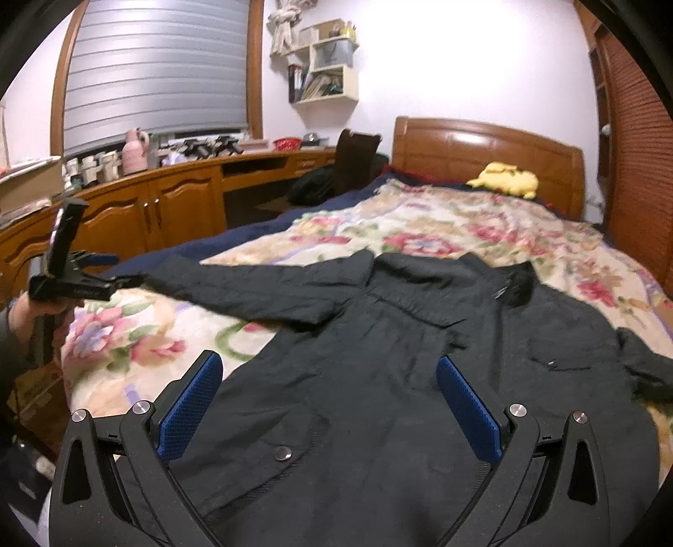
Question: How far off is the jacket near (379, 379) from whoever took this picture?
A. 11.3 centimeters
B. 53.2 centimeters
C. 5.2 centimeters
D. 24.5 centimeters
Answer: D

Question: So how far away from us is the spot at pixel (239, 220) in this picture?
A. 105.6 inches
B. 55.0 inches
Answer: B

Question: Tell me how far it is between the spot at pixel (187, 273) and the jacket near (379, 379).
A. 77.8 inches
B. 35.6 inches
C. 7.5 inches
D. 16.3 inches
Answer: D

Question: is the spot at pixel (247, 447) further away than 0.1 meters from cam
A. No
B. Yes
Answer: B

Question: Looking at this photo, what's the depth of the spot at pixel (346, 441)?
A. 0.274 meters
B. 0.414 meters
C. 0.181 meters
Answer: C

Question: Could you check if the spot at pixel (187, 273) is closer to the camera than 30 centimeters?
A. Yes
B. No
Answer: B

